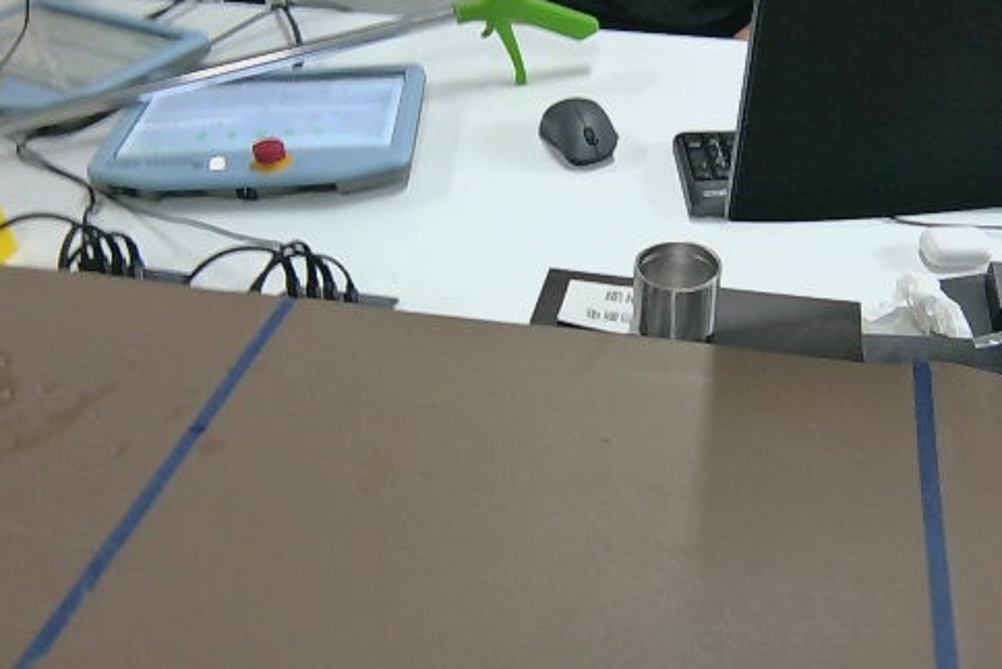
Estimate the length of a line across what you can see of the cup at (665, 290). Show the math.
Actual span ≈ 5.4 cm
Edge pixels: (633, 289), (718, 293)
Span in the image = √((718 − 633)² + (293 − 289)²) = 85 px
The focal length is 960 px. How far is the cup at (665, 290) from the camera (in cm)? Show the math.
Depth = focal length × actual span / span in the image = 960 × 5.4 / 85 = 61.0 cm
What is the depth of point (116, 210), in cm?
87.2
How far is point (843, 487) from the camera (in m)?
0.50
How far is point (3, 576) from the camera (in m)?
0.45
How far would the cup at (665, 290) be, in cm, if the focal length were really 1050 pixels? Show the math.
Depth = focal length × actual span / span in the image = 1050 × 5.4 / 85 = 66.7 cm
